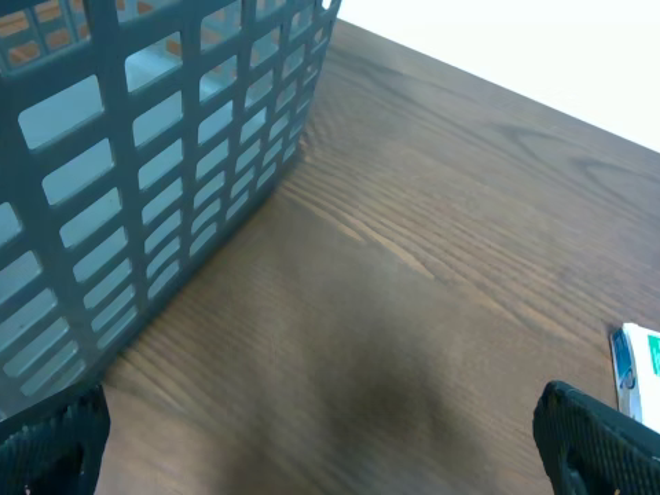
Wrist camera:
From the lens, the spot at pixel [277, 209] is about 36.3 cm away.
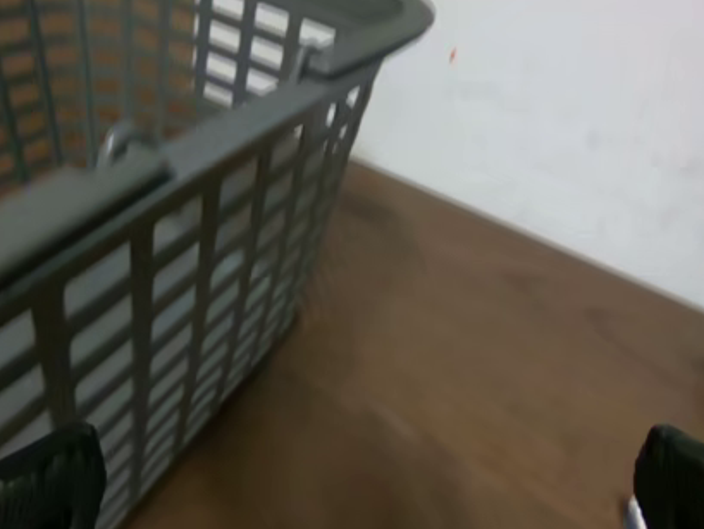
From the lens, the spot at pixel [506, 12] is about 56.4 cm away.
